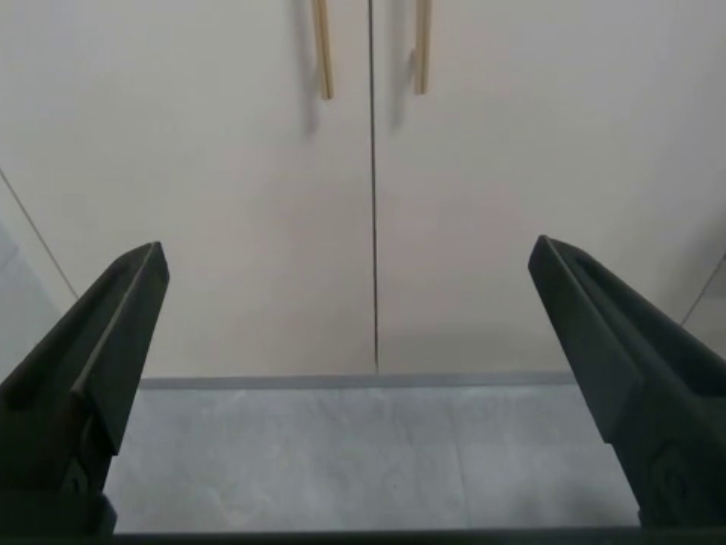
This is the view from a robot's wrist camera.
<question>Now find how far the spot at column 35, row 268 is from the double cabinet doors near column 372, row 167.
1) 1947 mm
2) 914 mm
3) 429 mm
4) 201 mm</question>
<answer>3) 429 mm</answer>
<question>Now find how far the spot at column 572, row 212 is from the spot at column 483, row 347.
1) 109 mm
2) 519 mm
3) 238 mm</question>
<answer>3) 238 mm</answer>
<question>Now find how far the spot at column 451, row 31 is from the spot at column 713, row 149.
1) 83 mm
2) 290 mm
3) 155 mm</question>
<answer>2) 290 mm</answer>
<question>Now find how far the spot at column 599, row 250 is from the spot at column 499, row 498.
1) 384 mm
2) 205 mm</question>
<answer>1) 384 mm</answer>
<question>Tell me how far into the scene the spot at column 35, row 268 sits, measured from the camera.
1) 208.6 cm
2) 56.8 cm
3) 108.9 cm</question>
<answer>2) 56.8 cm</answer>
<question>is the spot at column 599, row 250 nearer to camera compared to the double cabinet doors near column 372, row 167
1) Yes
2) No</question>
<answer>2) No</answer>
